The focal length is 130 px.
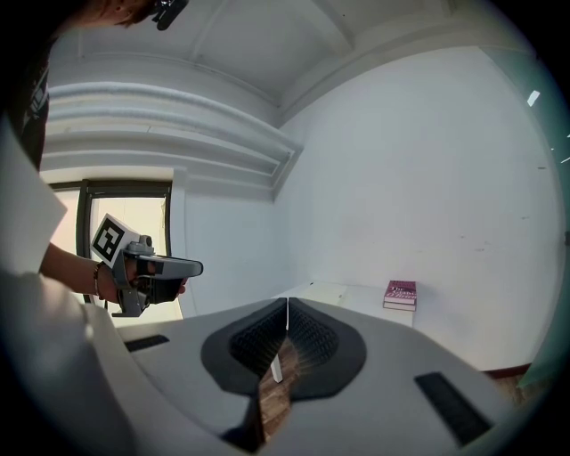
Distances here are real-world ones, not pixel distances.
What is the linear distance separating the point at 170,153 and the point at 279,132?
3.159 ft

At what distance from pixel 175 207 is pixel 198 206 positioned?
0.19 meters

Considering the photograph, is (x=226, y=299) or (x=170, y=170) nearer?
(x=170, y=170)

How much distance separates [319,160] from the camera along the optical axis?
1.11 meters

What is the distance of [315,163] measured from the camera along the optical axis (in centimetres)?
113.6

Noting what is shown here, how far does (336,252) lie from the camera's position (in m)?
1.04

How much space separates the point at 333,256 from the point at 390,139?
3.186 ft

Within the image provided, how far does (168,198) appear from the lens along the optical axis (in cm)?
103.9

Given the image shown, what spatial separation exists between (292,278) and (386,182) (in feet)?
3.99

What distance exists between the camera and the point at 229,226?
119.4cm

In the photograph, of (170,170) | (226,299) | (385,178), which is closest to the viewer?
(385,178)

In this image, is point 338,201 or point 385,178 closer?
point 385,178

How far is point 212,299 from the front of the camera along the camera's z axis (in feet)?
3.32

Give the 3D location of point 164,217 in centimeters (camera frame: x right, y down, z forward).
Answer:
(-116.2, -10.8, 102.7)

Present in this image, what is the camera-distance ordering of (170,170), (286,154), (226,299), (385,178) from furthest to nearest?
(286,154)
(226,299)
(170,170)
(385,178)

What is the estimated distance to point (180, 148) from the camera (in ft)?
2.99

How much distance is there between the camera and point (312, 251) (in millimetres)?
1205

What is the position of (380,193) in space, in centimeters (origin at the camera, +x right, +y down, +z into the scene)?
(63.0, -23.6, 77.7)

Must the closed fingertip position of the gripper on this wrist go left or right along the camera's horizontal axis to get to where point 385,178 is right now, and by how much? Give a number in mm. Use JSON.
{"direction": "right", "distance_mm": 662}

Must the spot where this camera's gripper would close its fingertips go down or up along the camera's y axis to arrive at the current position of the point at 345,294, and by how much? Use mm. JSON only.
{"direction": "down", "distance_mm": 359}

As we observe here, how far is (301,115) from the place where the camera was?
121.6 centimetres

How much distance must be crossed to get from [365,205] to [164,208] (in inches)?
68.25

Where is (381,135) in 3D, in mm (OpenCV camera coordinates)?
(668, -654, 716)

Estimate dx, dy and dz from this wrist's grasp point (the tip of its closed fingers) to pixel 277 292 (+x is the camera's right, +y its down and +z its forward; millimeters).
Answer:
(-93, 676, 1353)

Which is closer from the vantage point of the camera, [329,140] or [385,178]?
[385,178]

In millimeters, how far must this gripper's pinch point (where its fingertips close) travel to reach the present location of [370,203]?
961

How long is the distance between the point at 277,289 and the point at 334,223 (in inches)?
38.53
